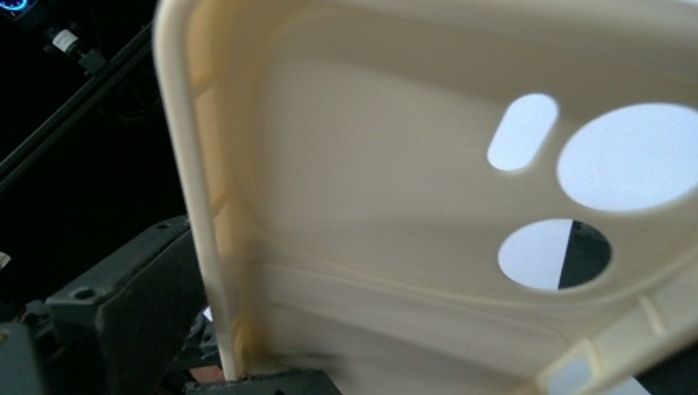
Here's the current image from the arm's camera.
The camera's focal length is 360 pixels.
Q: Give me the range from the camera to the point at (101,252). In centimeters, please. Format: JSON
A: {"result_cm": 94.6}
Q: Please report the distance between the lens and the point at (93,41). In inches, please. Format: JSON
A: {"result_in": 34.4}
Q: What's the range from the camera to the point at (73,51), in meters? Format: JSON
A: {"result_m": 0.844}
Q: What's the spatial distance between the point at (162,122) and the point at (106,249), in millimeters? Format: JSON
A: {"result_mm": 382}
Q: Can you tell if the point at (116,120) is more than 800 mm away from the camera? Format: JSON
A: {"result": true}
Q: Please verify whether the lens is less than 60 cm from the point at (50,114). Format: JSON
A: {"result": false}
